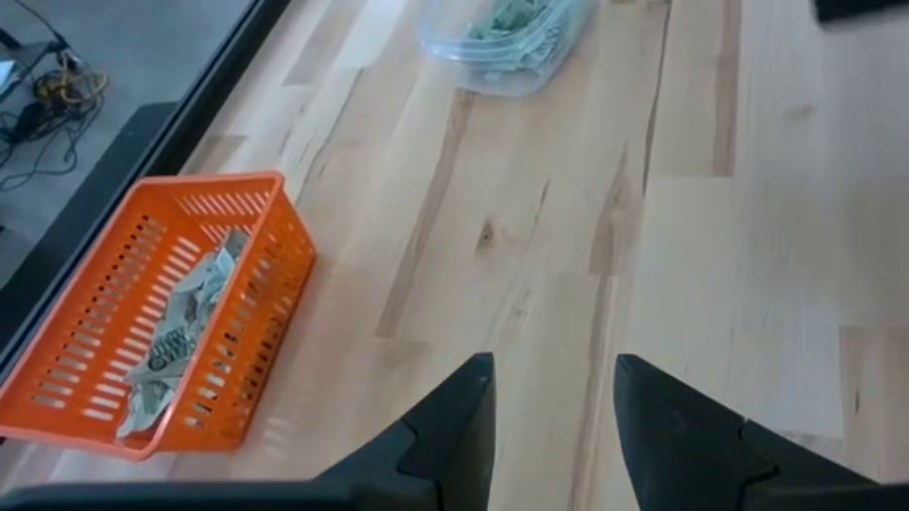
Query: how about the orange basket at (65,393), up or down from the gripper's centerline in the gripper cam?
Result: Down.
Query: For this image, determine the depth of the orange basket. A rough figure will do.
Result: 27 centimeters.
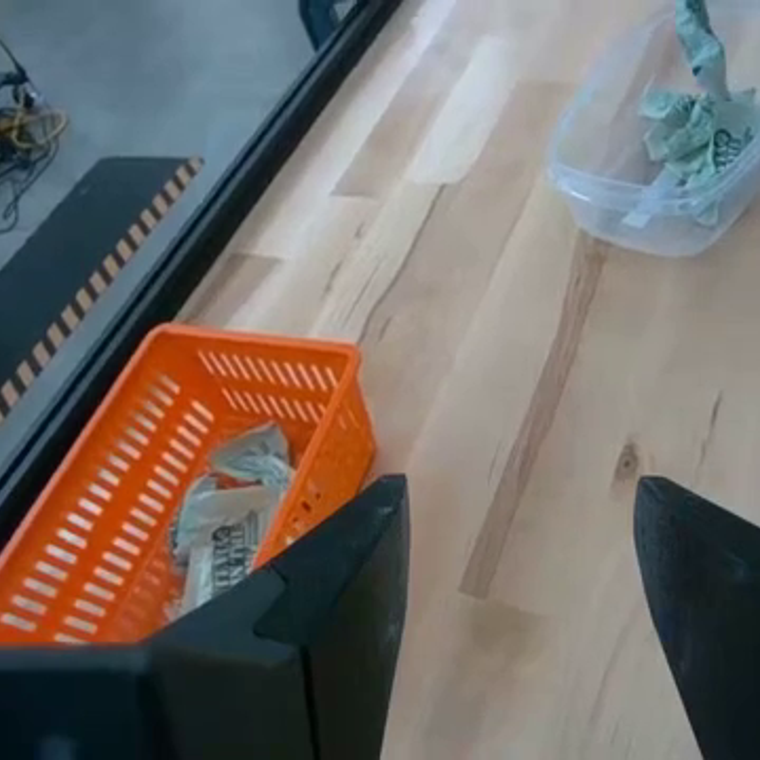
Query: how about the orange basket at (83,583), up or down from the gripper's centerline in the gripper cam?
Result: Down.
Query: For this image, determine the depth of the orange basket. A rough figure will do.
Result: 28 centimeters.
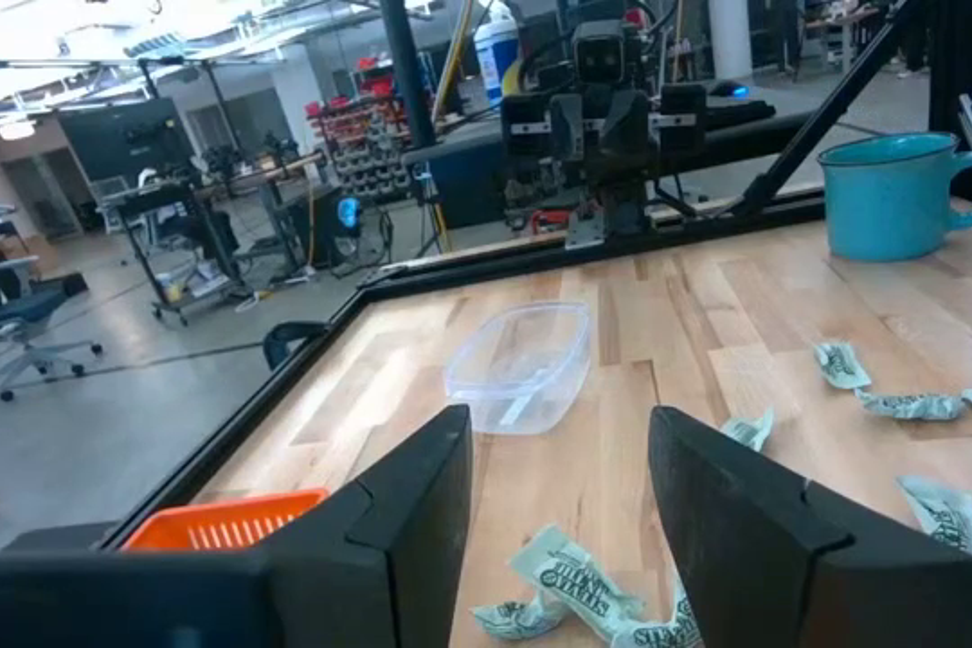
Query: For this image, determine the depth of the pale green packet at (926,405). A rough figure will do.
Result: 28 centimeters.
